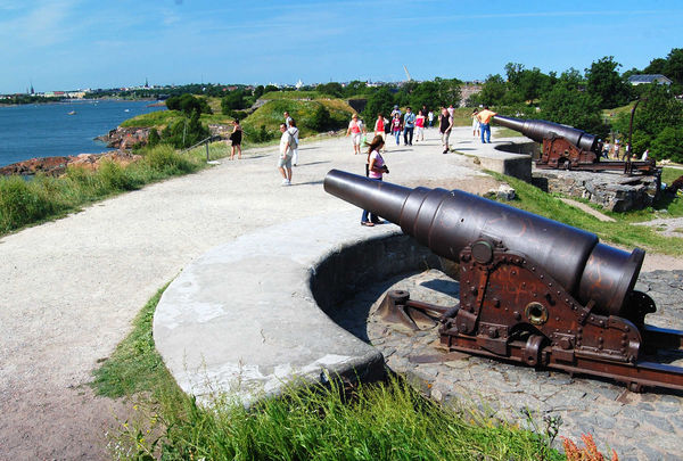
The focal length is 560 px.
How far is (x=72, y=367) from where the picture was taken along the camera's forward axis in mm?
3885

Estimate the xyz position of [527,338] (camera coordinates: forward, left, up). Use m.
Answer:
(3.93, -1.31, -0.76)

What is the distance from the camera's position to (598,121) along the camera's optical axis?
116ft

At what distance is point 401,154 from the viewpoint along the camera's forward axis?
48.9 feet

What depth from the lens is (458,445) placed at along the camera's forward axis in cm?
258

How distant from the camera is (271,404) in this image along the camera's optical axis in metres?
2.67

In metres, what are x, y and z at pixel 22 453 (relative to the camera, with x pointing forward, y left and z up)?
(2.88, 1.65, -1.15)

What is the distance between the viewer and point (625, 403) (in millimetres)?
3541

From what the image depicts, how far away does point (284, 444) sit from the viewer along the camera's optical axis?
2.39 meters

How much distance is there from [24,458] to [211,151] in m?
14.0

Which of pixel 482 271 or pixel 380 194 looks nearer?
pixel 482 271

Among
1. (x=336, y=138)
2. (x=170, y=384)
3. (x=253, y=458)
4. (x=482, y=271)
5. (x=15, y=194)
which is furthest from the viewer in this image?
(x=336, y=138)

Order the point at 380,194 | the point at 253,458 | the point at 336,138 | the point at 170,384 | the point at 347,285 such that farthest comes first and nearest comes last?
the point at 336,138, the point at 347,285, the point at 380,194, the point at 170,384, the point at 253,458

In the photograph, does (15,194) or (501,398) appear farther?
(15,194)

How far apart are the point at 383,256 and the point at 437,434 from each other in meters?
3.62

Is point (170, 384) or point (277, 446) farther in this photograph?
point (170, 384)

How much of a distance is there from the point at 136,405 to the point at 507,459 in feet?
6.61

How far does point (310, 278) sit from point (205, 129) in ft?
139

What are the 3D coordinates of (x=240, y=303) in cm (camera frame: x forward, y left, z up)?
(429, 78, -56)

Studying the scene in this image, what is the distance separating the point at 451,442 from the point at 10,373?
9.95ft

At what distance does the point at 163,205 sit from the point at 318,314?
19.4 feet

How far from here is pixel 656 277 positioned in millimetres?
6359

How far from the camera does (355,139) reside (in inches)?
603
